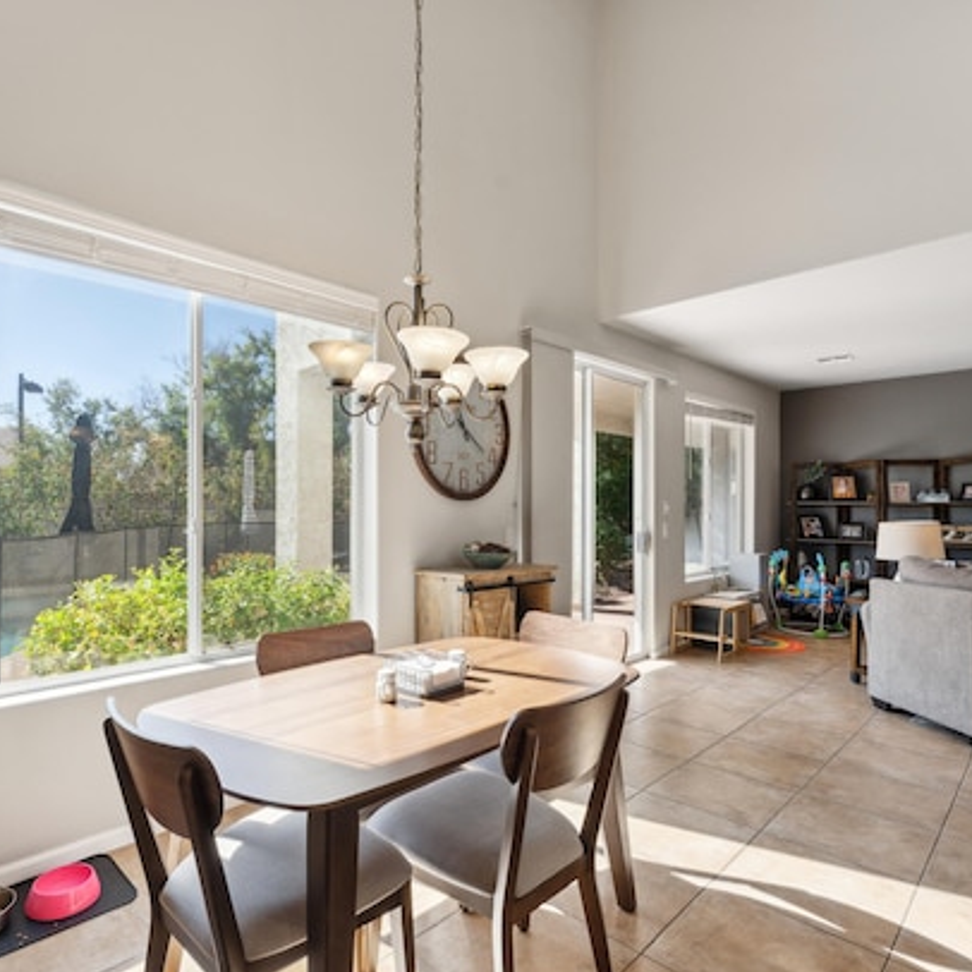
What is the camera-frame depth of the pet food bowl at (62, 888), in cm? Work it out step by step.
Edge pixels: (23, 911), (99, 877)
Physical span parallel to the image plane ≈ 25.6 cm
Apparent span = √((99 − 23)² + (911 − 877)²) = 83 px
Focal length ≈ 660 px
Distance from the camera = focal length × physical span ÷ apparent span = 660 × 25.6 ÷ 83 = 203.6 cm
